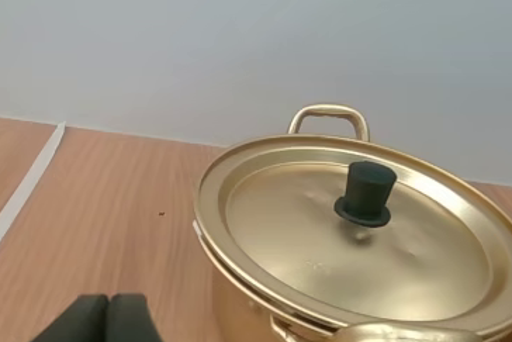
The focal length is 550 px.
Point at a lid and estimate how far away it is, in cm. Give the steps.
Pixel: (346, 241)
Edges: (227, 150), (504, 330)
Apparent span = sqrt((504 - 227)**2 + (330 - 150)**2) = 330 px
Physical span ~ 16.7 cm
Distance = focal length * physical span / apparent span = 550 * 16.7 / 330 = 27.8 cm
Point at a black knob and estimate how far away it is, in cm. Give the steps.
Pixel: (372, 179)
Edges: (357, 224), (379, 164)
Apparent span = sqrt((379 - 357)**2 + (224 - 164)**2) = 64 px
Physical span ~ 3.1 cm
Distance = focal length * physical span / apparent span = 550 * 3.1 / 64 = 26.6 cm
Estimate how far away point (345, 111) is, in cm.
35.8
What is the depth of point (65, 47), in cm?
46.5
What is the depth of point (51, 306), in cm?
31.3
